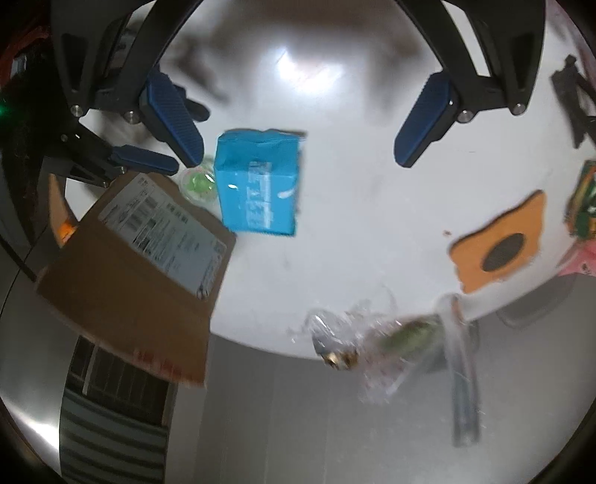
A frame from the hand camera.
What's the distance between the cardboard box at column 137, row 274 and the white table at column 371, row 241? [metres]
0.252

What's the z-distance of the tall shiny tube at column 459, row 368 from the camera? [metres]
0.266

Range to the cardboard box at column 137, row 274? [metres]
0.152

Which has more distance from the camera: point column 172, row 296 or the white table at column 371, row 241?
white table at column 371, row 241

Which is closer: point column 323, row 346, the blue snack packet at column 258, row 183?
blue snack packet at column 258, row 183

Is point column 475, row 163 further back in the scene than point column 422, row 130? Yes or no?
yes

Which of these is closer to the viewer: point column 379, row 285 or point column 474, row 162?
point column 474, row 162

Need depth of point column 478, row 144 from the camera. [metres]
0.159

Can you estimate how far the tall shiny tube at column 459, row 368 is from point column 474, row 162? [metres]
0.331

